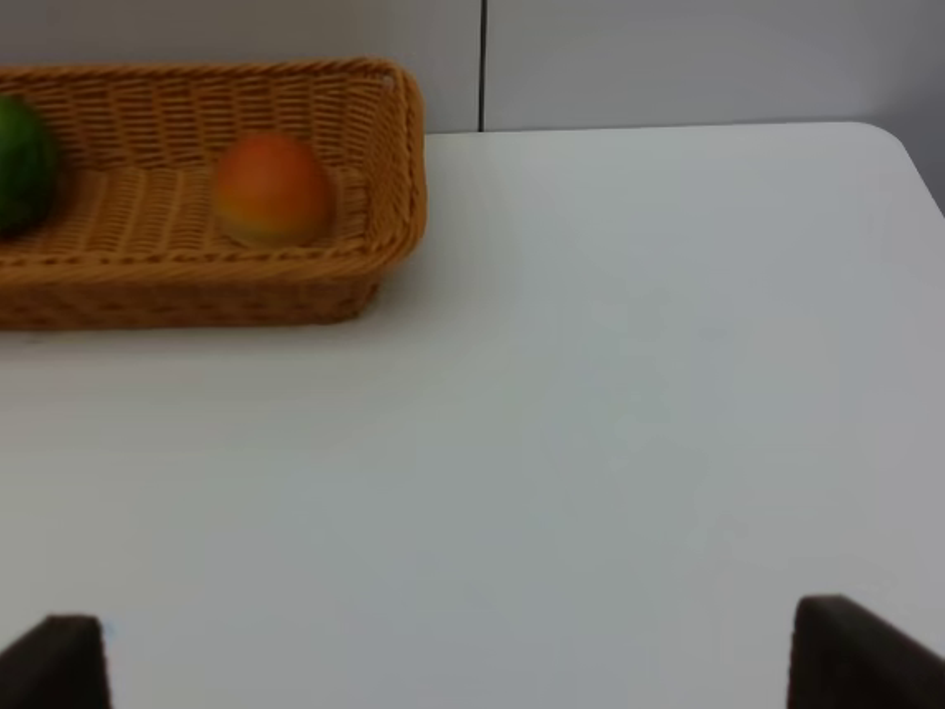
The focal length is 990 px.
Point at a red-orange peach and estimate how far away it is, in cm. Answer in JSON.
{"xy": [275, 197], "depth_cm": 54.1}
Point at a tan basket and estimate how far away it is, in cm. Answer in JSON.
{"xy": [172, 255], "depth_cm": 48.9}
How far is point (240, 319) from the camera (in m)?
0.54
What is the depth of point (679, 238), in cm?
58.7
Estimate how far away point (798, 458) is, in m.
0.47
